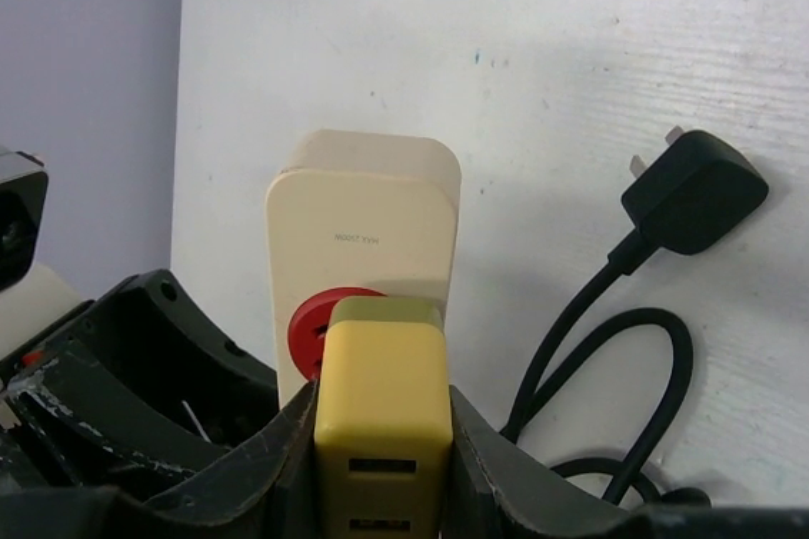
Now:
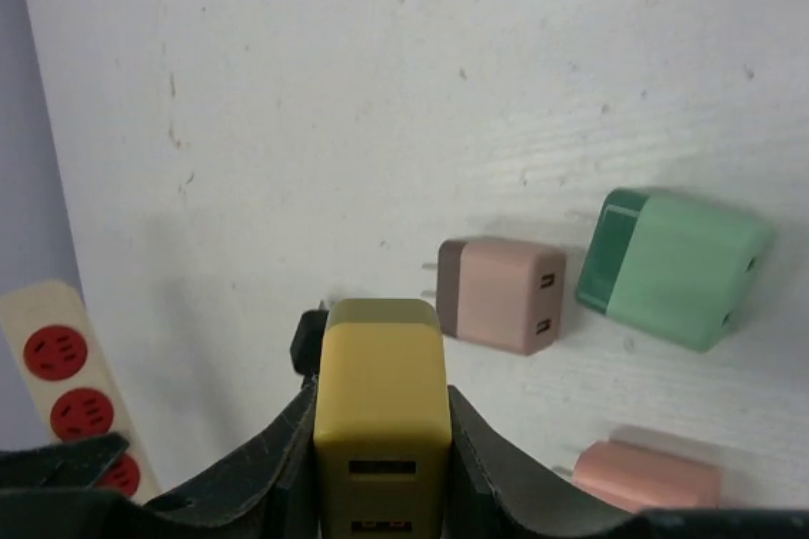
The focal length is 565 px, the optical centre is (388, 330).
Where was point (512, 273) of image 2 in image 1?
out of view
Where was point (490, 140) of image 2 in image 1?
out of view
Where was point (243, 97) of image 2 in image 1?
out of view
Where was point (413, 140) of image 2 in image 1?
out of view
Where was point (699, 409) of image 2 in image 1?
out of view
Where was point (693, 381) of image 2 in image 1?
out of view
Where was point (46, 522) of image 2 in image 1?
on the gripper
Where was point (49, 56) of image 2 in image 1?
out of view
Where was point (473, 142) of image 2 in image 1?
out of view
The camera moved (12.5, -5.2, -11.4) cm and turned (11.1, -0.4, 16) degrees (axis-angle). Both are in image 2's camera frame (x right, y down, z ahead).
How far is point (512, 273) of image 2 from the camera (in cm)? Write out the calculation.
Match in image 1: out of view, so can't triangulate
Depth ≈ 20.7 cm
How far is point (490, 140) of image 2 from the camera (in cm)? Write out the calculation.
Match in image 1: out of view, so can't triangulate
Depth ≈ 23.1 cm
